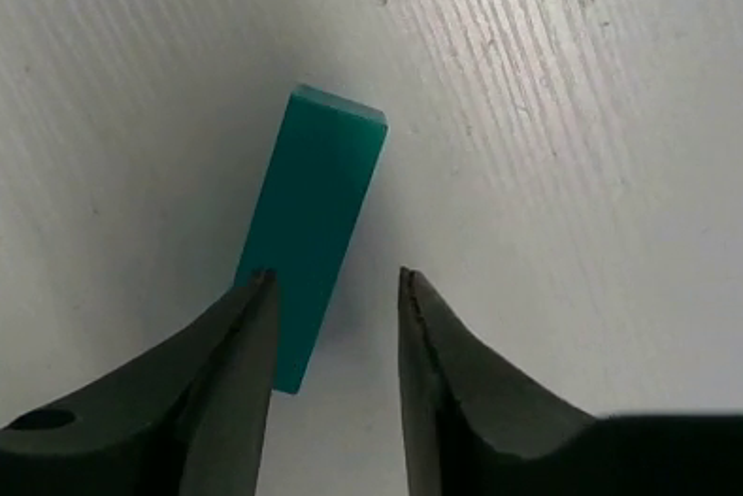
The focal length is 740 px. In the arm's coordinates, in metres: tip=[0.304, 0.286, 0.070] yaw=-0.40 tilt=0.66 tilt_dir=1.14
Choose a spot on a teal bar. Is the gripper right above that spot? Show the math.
Teal bar: pixel (332, 138)
Spot straight below the gripper: (340, 243)
Error right in the picture ≈ -0.002 m
Error up in the picture ≈ 0.026 m
Picture right, in the arm's axes = (cos(yaw), sin(yaw)) = (cos(-0.40), sin(-0.40)) = (0.921, -0.389)
Picture up, in the arm's axes = (-sin(yaw), cos(yaw)) = (0.389, 0.921)
Move = error right · picture right + error up · picture up = -0.002 · (0.921, -0.389) + 0.026 · (0.389, 0.921) = (0.008, 0.025) m
New position = tip + move = (0.304, 0.286) + (0.008, 0.025) = (0.312, 0.311) m
Distance to move = √(0.008² + 0.025²) = 0.026 m
Lined up (within 0.02 m)? 0.026 ≥ 0.02, so no
